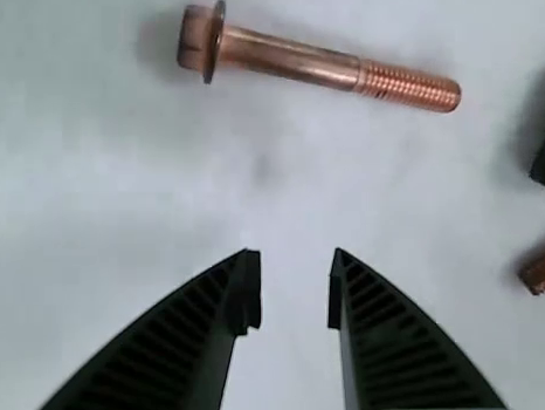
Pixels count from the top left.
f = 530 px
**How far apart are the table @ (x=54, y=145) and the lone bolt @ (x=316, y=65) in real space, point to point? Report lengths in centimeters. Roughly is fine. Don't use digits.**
eight centimetres

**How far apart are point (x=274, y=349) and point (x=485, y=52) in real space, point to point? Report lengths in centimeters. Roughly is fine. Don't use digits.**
eleven centimetres

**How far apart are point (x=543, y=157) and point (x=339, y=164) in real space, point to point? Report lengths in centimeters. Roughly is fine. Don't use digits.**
six centimetres

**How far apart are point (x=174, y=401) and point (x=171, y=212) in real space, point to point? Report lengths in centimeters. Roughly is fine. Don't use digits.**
eight centimetres

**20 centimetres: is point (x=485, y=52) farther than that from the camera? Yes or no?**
no

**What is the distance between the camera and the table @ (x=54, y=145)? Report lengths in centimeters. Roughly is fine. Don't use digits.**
fifteen centimetres

